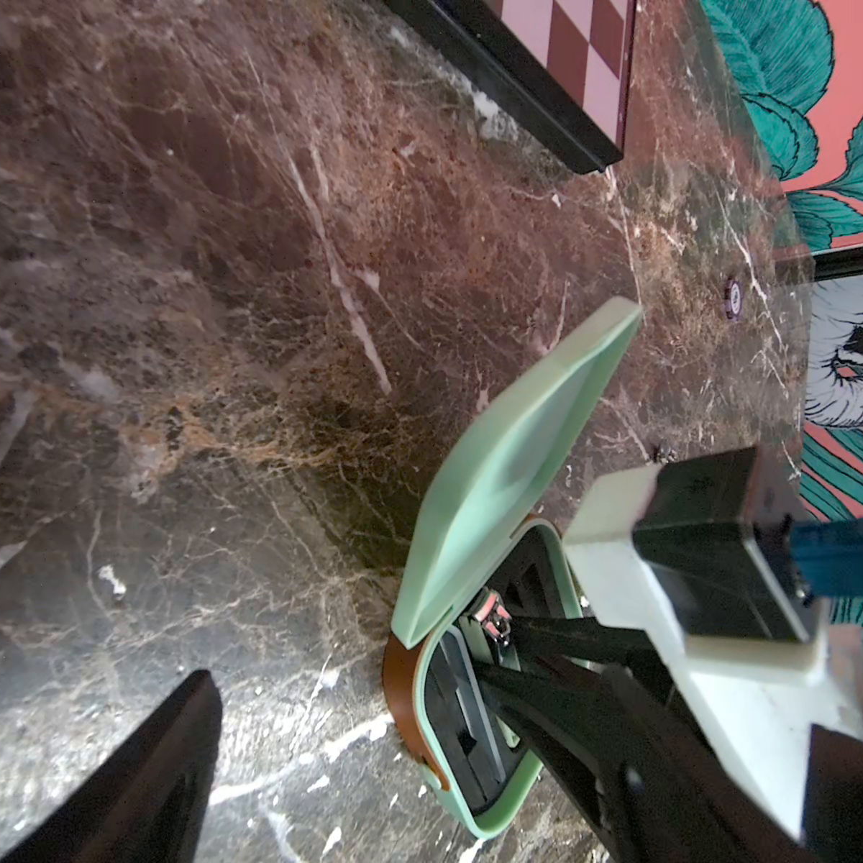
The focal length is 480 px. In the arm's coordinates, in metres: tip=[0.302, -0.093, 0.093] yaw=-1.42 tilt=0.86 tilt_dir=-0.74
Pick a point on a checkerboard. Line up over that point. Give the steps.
Checkerboard: at (575, 34)
Where the gripper would land: (238, 594)
Error right in the picture ≈ 0.143 m
Error up in the picture ≈ 0.220 m
Picture right, in the arm's axes = (cos(yaw), sin(yaw)) = (cos(-1.42), sin(-1.42)) = (0.150, -0.989)
Picture up, in the arm's axes = (-sin(yaw), cos(yaw)) = (0.989, 0.150)
Move = error right * picture right + error up * picture up = 0.143 * (0.150, -0.989) + 0.220 * (0.989, 0.150) = (0.239, -0.108) m
New position = tip + move = (0.302, -0.093) + (0.239, -0.108) = (0.541, -0.201) m
Length of the move = sqrt(0.239^2 + (-0.108)^2) = 0.262 m
Lined up already (within 0.02 m)? 0.262 >= 0.02, so no
